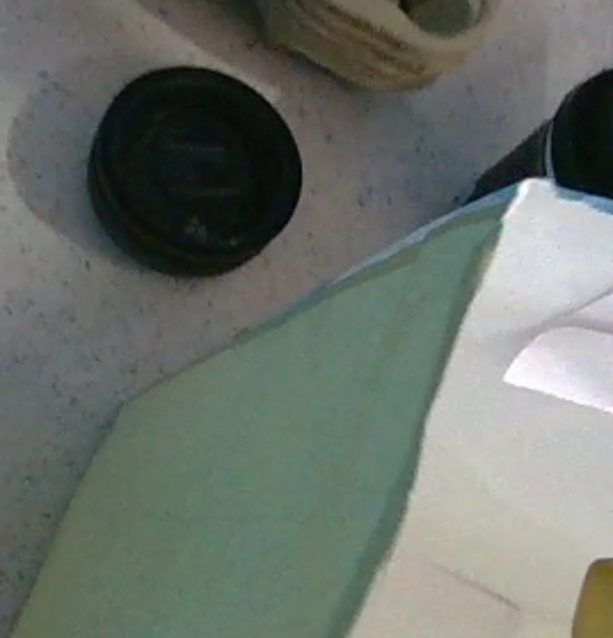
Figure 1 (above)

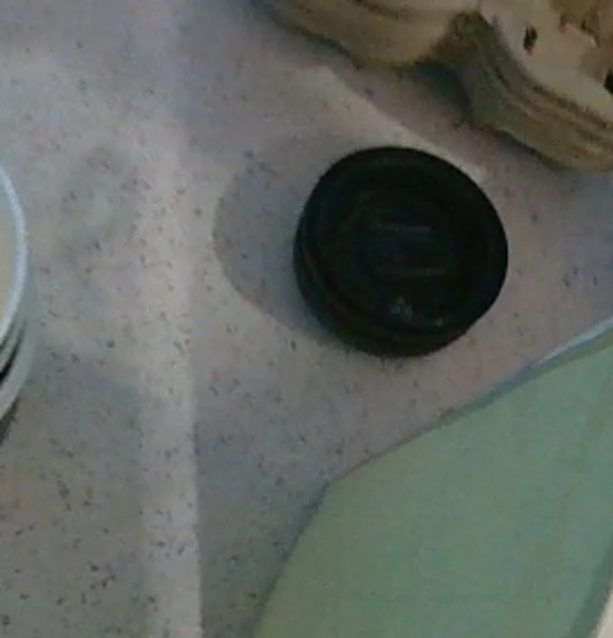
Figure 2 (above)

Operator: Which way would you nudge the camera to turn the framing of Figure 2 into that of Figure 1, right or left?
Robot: right
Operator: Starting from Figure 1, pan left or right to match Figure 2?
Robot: left
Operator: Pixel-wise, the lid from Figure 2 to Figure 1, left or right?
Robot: left
